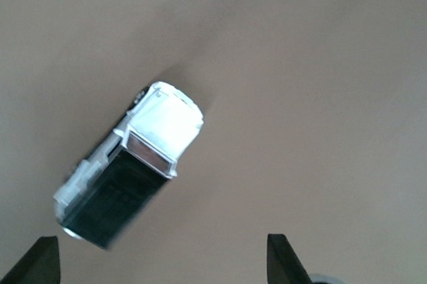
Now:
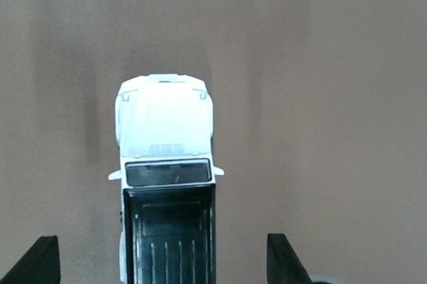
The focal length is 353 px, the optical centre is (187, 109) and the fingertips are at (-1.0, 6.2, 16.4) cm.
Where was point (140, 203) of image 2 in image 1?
[124, 160]
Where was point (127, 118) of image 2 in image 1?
[150, 106]
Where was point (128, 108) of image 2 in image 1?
[155, 101]
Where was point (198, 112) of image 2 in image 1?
[188, 131]
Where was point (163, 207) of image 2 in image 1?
[134, 171]
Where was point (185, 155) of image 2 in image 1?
[163, 150]
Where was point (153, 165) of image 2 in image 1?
[143, 143]
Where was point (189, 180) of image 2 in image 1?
[157, 166]
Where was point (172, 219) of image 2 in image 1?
[133, 181]
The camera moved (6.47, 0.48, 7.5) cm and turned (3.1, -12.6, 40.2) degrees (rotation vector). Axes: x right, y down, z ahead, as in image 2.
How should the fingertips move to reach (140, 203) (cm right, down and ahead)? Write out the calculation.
In image 1: (124, 160)
Lens distortion: small
Without the rotation = (124, 160) rotated by (-3.1, 12.6, -40.2) degrees = (250, 181)
Parallax in x = 250 - 140 = 110 px
Pixels from centre = 250 - 187 = 63 px
Depth = (focal length * move right - pixels from centre * move ahead) / parallax = (353 * 6.47 - 63 * 7.5) / 110 = (2283.91 - 472.5) / 110 = 1811.41 / 110 = 16.5 cm
Right of the camera = (x - centre x) * depth / focal length = (140 - 187) * 16.5 / 353 = -2.2 cm
Down from the camera = (y - centre y) * depth / focal length = (203 - 109) * 16.5 / 353 = 4.4 cm
From the fingertips = (right, down, depth) - fingertips = (-2.2, 4.4, 16.5) - (-1.0, 6.2, 16.4) = (-1.2, -1.8, 0.1) cm
Between the fingers? maybe
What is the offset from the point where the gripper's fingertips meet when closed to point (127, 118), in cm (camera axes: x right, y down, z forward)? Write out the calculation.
In image 1: (150, 106)
Lens distortion: small
Without the rotation = (150, 106) rotated by (-3.1, 12.6, -40.2) degrees = (235, 122)
Parallax in x = 235 - 127 = 108 px
Pixels from centre = 235 - 187 = 48 px
Depth = (focal length * move right - pixels from centre * move ahead) / parallax = (353 * 6.47 - 48 * 7.5) / 108 = (2283.91 - 360) / 108 = 1923.91 / 108 = 17.8 cm
Right of the camera = (x - centre x) * depth / focal length = (127 - 187) * 17.8 / 353 = -3.0 cm
Down from the camera = (y - centre y) * depth / focal length = (118 - 109) * 17.8 / 353 = 0.5 cm
From the fingertips = (right, down, depth) - fingertips = (-3.0, 0.5, 17.8) - (-1.0, 6.2, 16.4) = (-2.0, -5.7, 1.4) cm
Between the fingers? no
